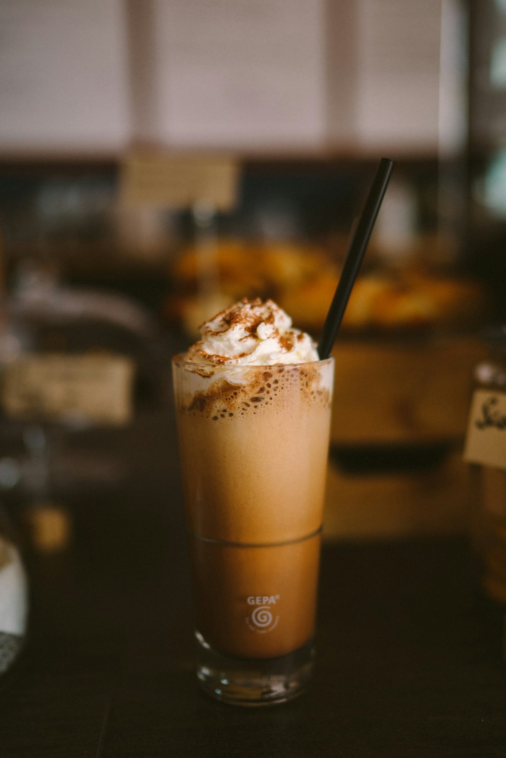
Q: Which is nearer to us in this shot, the black drinking straw or the handwritten label card at x=180, y=180? Tell me briefly.
A: Looks like the black drinking straw.
Q: What's the range from the camera to the glass foot? Tell me briefly.
A: The camera is 40.7 cm from the glass foot.
Q: Along the viewing direction, how far away is the glass rim? Tell me briefly.
A: Estimated at 38.7 cm.
Q: depth check: pixel x=385, y=446 vs pixel x=265, y=600, which is farther
Tell me briefly.
A: Pixel x=385, y=446, I'd say.
Q: Determine whether the iced coffee drink is positioned at a distance of less than 25 cm from the camera.
A: No.
Q: Estimate how far from the lens pixel x=299, y=454 is. Tell me briefly.
A: It's 40.1 cm away.
